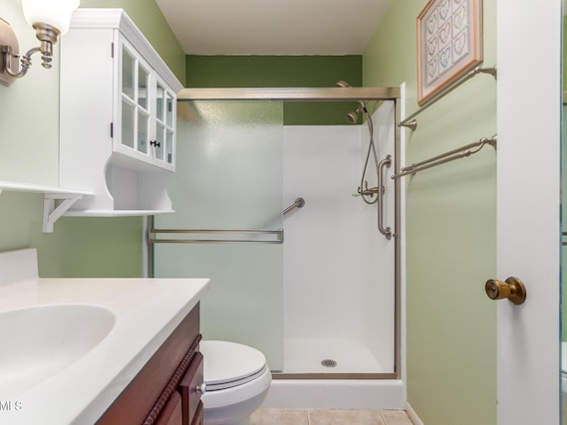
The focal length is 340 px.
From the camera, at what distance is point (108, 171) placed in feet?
4.48

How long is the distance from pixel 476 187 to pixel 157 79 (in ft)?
4.26

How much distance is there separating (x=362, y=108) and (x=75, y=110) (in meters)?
1.68

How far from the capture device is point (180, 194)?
1979 millimetres

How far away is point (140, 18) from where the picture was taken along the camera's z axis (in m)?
1.77

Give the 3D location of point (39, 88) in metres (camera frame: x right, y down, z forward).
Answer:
(-0.75, -0.38, 1.03)

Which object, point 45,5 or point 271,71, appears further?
point 271,71

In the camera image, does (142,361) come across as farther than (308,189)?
No

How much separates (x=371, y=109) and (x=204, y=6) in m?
1.28

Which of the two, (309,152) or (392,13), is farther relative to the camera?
(309,152)

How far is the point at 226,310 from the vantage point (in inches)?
79.2

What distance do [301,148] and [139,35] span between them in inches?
65.4

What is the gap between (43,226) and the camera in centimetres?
105

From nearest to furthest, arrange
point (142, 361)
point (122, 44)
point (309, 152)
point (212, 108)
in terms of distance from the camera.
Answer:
point (142, 361)
point (122, 44)
point (212, 108)
point (309, 152)

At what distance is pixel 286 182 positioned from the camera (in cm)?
272

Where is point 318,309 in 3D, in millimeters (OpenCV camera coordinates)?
(273, 764, 2720)

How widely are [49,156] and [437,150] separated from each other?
4.79ft

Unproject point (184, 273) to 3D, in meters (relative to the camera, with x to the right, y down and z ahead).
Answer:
(-0.58, 0.36, 1.99)

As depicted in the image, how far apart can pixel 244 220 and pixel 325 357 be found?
1101mm

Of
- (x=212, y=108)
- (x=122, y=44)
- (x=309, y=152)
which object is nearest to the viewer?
(x=122, y=44)

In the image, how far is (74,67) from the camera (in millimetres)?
1103

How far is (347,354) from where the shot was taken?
2.36 meters

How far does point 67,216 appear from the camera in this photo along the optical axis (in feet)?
3.90
